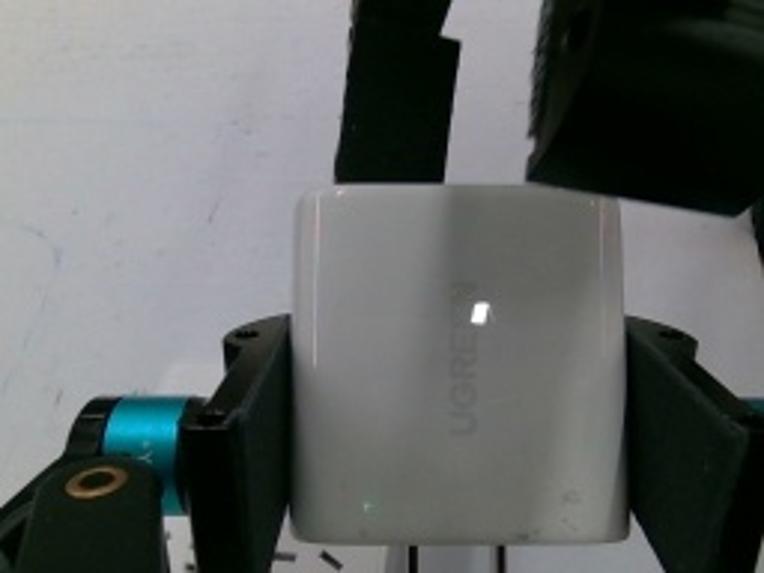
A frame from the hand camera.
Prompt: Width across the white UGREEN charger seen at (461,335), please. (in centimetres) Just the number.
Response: 4.0

